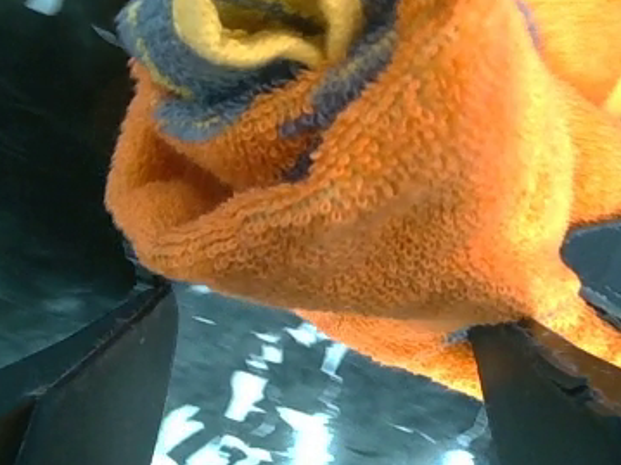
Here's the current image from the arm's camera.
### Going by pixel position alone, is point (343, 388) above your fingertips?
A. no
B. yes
A. no

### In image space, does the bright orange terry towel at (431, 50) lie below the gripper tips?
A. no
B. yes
A. no

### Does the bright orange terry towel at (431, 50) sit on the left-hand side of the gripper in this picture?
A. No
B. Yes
A. No

